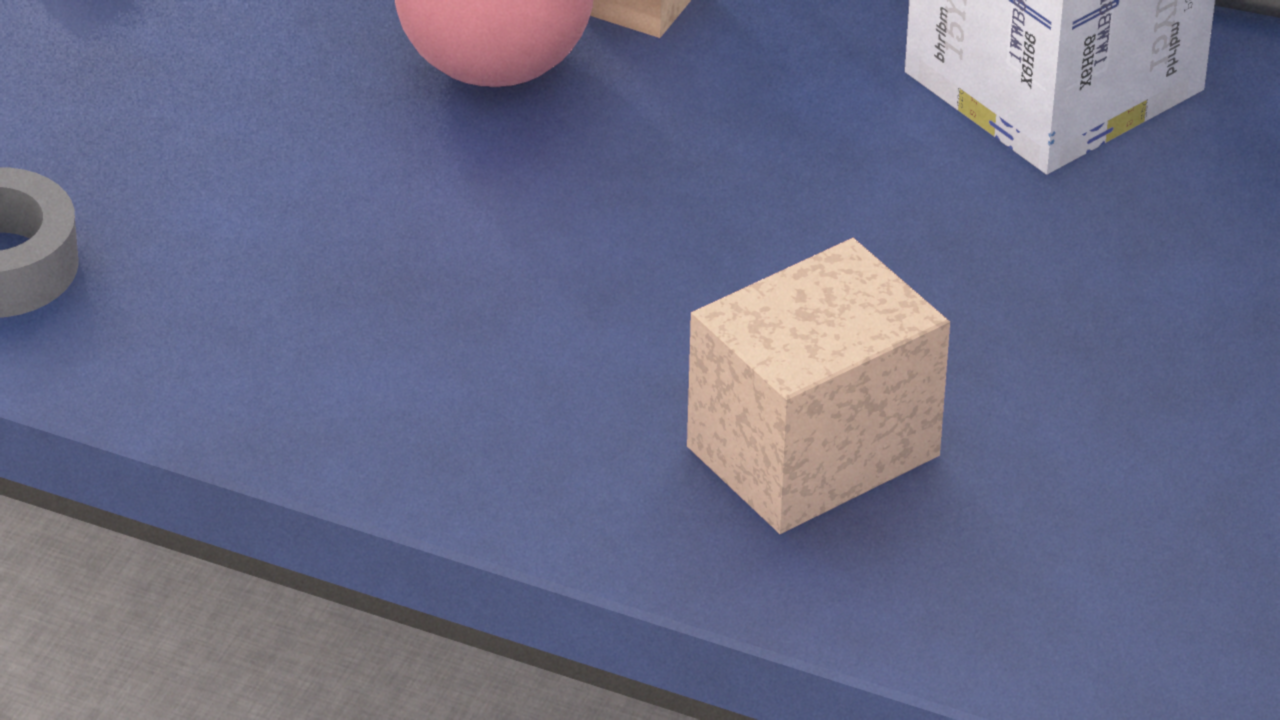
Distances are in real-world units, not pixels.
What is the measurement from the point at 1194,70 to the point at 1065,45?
7.5 cm

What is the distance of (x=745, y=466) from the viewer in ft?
4.68

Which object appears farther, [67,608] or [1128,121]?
[67,608]

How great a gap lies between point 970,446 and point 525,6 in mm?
216

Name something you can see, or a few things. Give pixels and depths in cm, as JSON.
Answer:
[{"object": "box", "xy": [816, 384], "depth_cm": 139.4}]

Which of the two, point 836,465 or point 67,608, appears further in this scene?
point 67,608

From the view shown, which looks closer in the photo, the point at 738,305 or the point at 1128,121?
the point at 738,305

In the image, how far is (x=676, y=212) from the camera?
1539 mm

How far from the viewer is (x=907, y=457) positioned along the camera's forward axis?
1.44m

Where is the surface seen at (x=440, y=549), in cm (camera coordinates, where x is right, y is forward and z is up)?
(-6.0, 142.0, -5.7)

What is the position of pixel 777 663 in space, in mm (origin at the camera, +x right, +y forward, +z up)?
(40, 1389, -89)

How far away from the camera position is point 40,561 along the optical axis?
2.59 metres

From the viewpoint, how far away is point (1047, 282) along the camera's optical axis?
1516mm

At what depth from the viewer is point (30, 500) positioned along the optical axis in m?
2.62

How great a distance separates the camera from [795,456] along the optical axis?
1.41 meters

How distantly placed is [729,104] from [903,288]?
6.88 inches

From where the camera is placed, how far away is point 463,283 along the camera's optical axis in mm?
1511

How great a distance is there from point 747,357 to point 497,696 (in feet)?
3.72
